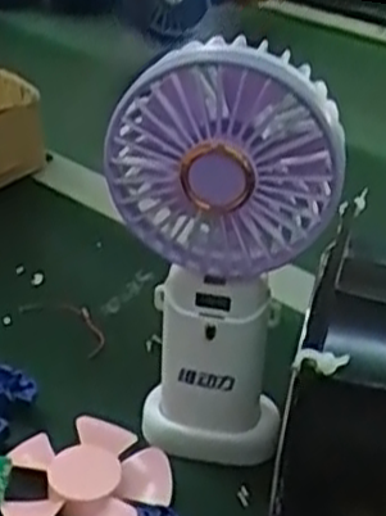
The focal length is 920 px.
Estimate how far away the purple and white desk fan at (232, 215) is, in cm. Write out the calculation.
Opposite edges: (219, 38), (219, 464)
True size ≈ 17.3 cm
Apparent size = 464 − 38 = 426 px
Depth = focal length × true size / apparent size = 920 × 17.3 / 426 = 37.4 cm
